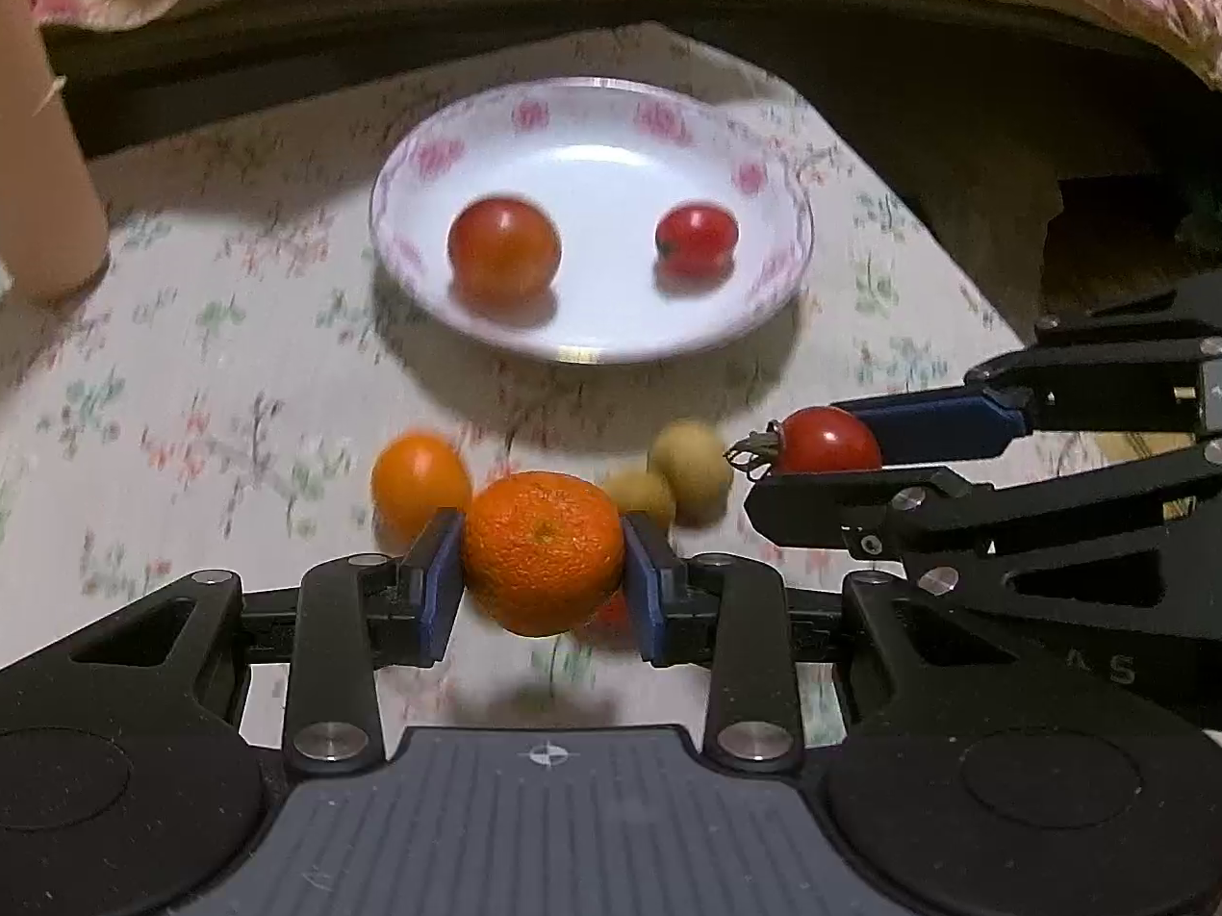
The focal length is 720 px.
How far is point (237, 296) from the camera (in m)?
0.286
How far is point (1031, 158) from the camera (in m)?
0.544
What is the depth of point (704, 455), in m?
0.218
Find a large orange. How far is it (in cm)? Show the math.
Location: (543, 550)
Edge pixels: (543, 471), (543, 637)
Size in pixels = 637 - 471 = 166 px
True size ≈ 3.3 cm
Depth = focal length × true size / size in pixels = 720 × 3.3 / 166 = 14.3 cm
